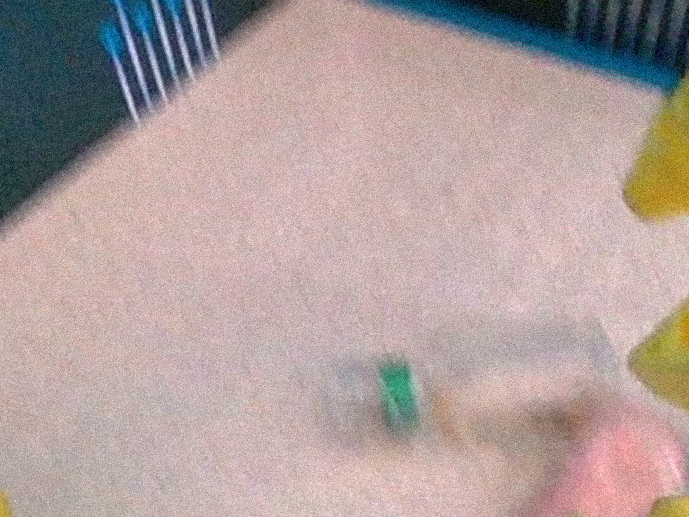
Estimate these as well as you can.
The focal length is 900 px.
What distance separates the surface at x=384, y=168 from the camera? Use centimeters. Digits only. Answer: 71.6
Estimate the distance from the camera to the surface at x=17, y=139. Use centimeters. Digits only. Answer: 67.5
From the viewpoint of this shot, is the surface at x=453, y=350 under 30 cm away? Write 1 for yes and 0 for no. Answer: 0
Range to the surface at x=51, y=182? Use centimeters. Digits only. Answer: 72.1
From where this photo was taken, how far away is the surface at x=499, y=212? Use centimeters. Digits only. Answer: 67.4
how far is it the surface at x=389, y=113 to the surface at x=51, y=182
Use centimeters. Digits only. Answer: 28.7
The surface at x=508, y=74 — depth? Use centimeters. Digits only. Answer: 78.5
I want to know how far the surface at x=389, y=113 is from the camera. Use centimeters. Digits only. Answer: 76.0
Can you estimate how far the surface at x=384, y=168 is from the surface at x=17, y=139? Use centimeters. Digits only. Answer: 28.7
